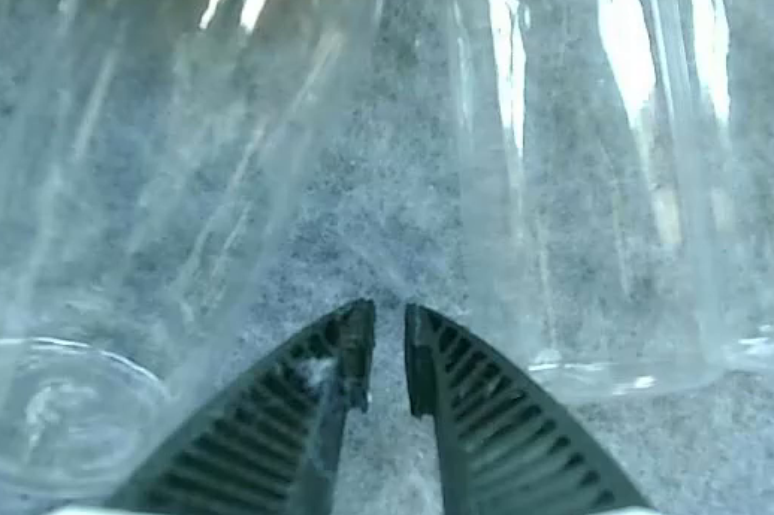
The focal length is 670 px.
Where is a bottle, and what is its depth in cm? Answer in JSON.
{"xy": [193, 75], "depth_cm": 13.8}
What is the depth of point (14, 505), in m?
0.125
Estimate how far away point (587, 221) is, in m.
0.140
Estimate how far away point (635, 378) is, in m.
0.137
